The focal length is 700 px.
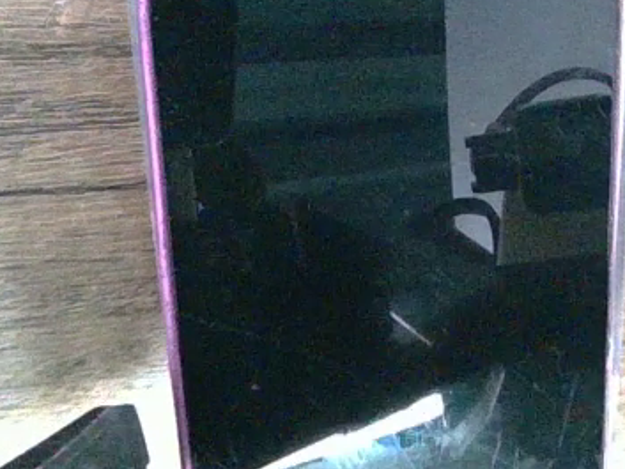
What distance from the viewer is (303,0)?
0.096m

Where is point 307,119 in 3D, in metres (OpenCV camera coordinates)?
(-0.001, -0.017, 0.101)

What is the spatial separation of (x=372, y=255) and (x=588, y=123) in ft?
0.133

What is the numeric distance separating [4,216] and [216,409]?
0.141ft

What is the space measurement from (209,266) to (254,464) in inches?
1.34

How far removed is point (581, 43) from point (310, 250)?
0.053 metres

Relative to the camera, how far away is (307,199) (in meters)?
0.105

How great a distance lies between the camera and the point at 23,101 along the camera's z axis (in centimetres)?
10.4

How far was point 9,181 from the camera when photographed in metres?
0.107

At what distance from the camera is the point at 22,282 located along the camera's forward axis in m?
0.112

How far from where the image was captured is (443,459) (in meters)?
0.118

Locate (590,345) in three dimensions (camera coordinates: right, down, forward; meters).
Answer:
(0.048, 0.019, 0.117)

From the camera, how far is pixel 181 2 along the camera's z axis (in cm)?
9.5

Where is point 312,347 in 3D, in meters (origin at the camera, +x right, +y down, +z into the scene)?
(0.000, 0.018, 0.110)

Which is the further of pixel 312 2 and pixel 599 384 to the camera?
pixel 599 384

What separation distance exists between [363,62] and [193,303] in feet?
0.143

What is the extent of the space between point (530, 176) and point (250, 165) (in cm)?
4.4

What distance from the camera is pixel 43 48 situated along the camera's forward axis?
0.102 m

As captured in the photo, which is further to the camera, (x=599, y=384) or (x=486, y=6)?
(x=599, y=384)

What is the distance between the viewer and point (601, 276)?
0.372 feet
